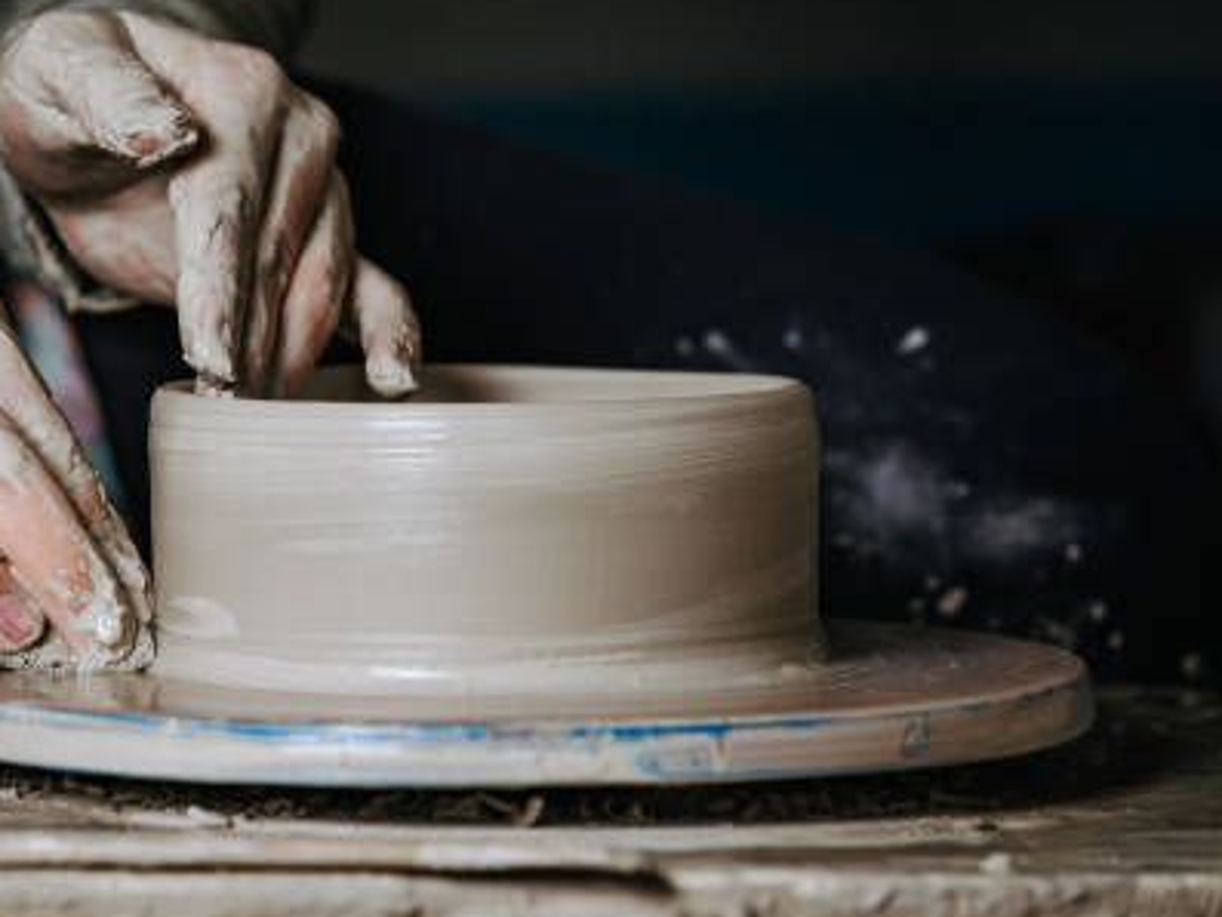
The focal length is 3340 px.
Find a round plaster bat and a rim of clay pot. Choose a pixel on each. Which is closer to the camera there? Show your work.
Round plaster bat: at (500, 607), depth ≈ 85.1 cm
Rim of clay pot: at (500, 395), depth ≈ 101.1 cm
Depths: 85.1 < 101.1
Closer to the camera: round plaster bat
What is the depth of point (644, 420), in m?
0.854
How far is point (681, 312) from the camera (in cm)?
121.4
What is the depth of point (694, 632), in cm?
86.6
